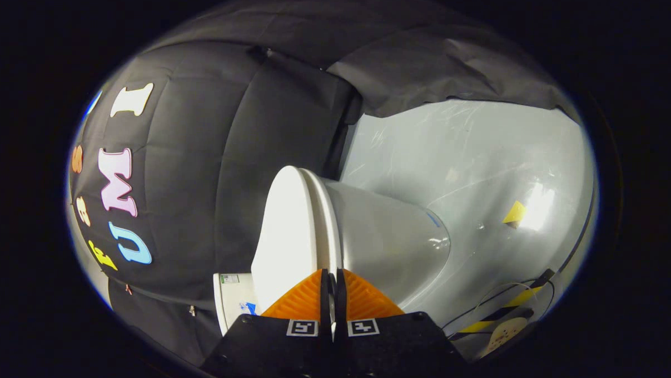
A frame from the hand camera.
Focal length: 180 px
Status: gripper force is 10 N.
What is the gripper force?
The gripper force is 10 N.

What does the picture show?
A fisheye view shows a gripper with orange fingers in front of a white-topped object on a shiny grey surface, with black cloth and colourful letters behind.

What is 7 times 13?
It is 91.

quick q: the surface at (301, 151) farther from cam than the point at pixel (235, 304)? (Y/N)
Y

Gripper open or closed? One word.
Closed

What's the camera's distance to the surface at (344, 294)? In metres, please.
0.092 meters

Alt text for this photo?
A wrist-camera view of orange gripper fingers near a white and grey rounded object, with colourful letters on a black cloth.

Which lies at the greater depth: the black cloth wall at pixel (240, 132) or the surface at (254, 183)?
The surface at (254, 183)

